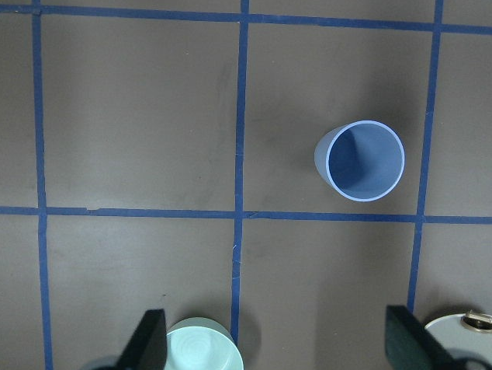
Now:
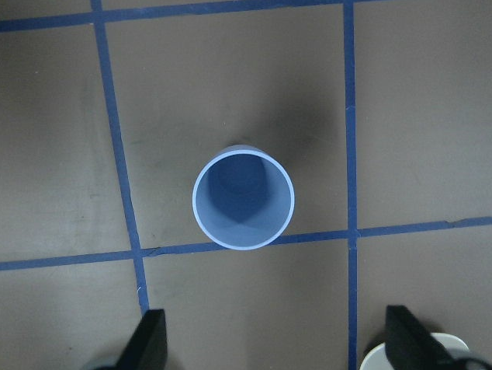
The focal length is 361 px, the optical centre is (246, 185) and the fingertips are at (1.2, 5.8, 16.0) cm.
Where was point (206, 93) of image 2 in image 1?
[317, 87]
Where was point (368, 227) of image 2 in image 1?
[433, 215]
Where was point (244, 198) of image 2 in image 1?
[336, 176]
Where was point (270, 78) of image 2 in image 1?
[370, 81]
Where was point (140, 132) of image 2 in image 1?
[260, 112]
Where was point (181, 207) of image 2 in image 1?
[281, 179]
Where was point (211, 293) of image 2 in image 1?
[294, 257]
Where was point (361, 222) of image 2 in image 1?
[427, 210]
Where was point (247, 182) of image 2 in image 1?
[340, 163]
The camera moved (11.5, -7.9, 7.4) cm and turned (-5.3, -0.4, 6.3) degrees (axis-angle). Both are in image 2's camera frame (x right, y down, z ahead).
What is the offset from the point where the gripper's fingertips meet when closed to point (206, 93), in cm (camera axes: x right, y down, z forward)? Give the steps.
Same point in image 1: (317, 87)
Lens distortion: small
With the camera's turn undone = (317, 87) rotated by (5.3, 0.4, -6.3) degrees = (308, 42)
Parallax in x = 308 - 206 = 102 px
Pixels from centre = 308 - 246 = 62 px
Depth = (focal length × move right - pixels from centre × move ahead) / parallax = (361 × 11.5 - 62 × 7.4) / 102 = (4151.5 - 458.8) / 102 = 3692.7 / 102 = 36.2 cm
Right of the camera = (x - centre x) × depth / focal length = (206 - 246) × 36.2 / 361 = -4.0 cm
Down from the camera = (y - centre y) × depth / focal length = (93 - 185) × 36.2 / 361 = -9.2 cm
Offset = (right, down, depth) - fingertips = (-4.0, -9.2, 36.2) - (1.2, 5.8, 16.0) = (-5.2, -15.0, 20.2) cm
Between the fingers? no
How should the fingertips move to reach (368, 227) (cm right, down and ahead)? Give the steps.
Same point in image 1: (433, 215)
Lens distortion: small
With the camera's turn undone = (433, 215) rotated by (5.3, 0.4, -6.3) degrees = (436, 161)
Parallax in x = 436 - 368 = 68 px
Pixels from centre = 436 - 246 = 190 px
Depth = (focal length × move right - pixels from centre × move ahead) / parallax = (361 × 11.5 - 190 × 7.4) / 68 = (4151.5 - 1406) / 68 = 2745.5 / 68 = 40.4 cm
Right of the camera = (x - centre x) × depth / focal length = (368 - 246) × 40.4 / 361 = 13.7 cm
Down from the camera = (y - centre y) × depth / focal length = (227 - 185) × 40.4 / 361 = 4.7 cm
Offset = (right, down, depth) - fingertips = (13.7, 4.7, 40.4) - (1.2, 5.8, 16.0) = (12.5, -1.1, 24.4) cm
Between the fingers? no
